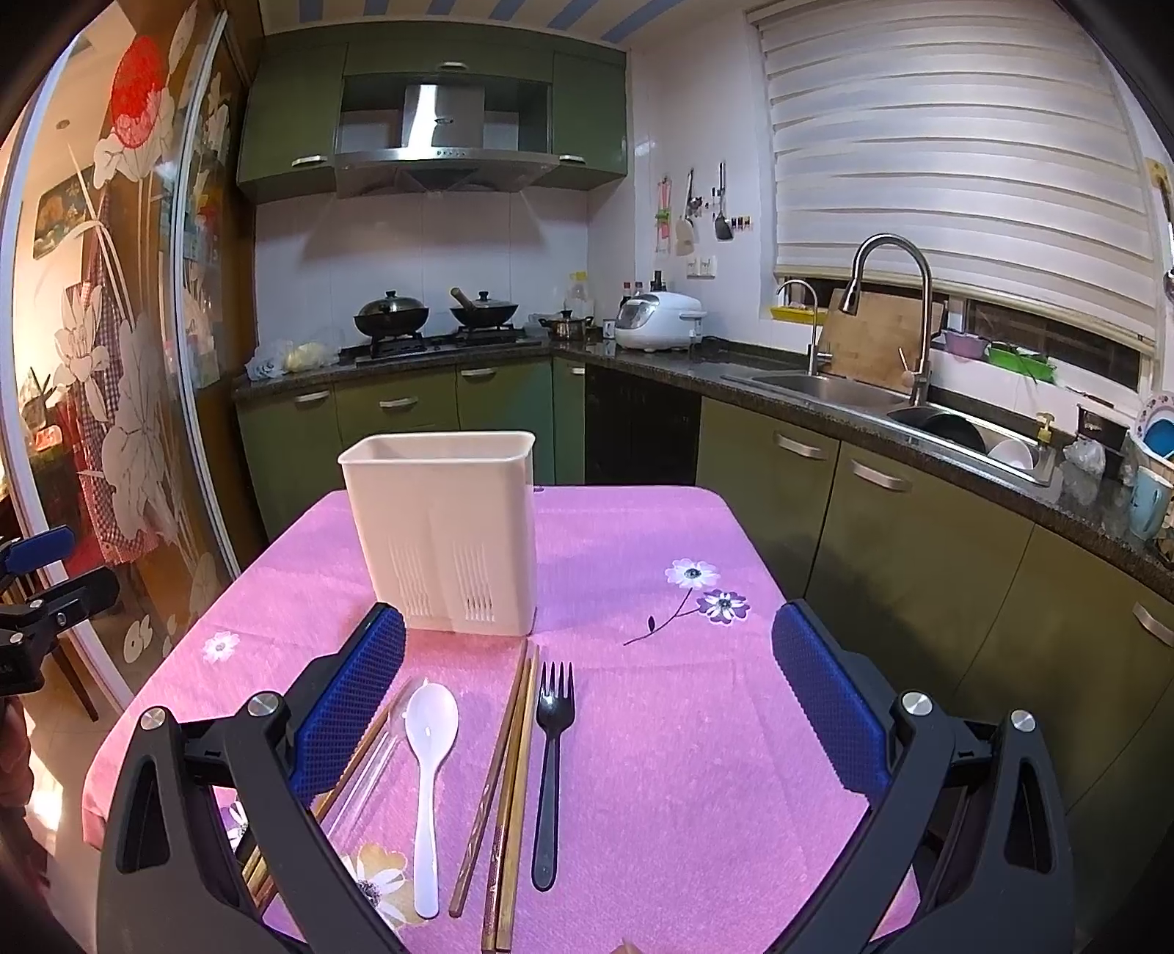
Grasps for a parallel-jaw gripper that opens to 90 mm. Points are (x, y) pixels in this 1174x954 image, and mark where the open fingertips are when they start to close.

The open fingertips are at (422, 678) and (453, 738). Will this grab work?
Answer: No

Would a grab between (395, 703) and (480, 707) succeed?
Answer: Yes

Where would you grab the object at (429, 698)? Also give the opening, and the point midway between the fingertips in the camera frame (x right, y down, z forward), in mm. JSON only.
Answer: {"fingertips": [[393, 726], [474, 734]], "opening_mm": 59, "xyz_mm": [-101, 166, 261]}

